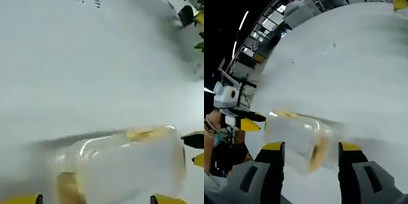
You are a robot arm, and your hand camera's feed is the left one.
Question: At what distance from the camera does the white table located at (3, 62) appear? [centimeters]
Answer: Approximately 17.5 centimeters

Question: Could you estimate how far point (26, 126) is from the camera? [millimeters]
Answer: Approximately 176 millimeters

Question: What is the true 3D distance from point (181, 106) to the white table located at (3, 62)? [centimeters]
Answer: Approximately 40.6 centimeters

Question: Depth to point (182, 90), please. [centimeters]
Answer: Approximately 44.2 centimeters

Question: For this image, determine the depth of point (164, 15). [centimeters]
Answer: Approximately 53.4 centimeters

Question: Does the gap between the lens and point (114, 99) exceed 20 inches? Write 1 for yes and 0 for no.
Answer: 0

